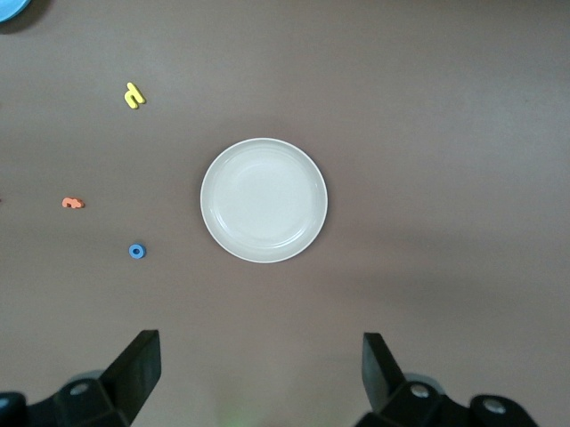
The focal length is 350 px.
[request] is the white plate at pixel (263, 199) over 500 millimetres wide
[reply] No.
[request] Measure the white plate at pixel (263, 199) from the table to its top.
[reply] 20 millimetres.
